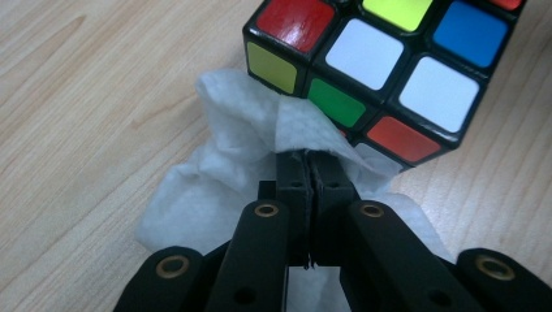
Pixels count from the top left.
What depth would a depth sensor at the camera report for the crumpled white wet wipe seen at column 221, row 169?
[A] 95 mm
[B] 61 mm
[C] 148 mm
[A] 95 mm
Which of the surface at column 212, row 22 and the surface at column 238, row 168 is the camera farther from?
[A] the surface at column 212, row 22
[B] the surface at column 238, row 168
[A] the surface at column 212, row 22
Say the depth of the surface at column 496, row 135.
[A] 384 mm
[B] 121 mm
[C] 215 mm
[B] 121 mm
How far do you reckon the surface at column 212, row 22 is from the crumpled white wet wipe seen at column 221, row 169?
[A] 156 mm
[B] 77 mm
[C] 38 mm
[B] 77 mm
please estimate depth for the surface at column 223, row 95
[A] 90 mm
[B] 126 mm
[A] 90 mm
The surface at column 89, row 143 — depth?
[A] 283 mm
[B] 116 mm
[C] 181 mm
[B] 116 mm
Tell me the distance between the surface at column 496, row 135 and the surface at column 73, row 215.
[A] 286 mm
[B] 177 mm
[B] 177 mm
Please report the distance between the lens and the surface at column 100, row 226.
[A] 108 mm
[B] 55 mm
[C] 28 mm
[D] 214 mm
[A] 108 mm
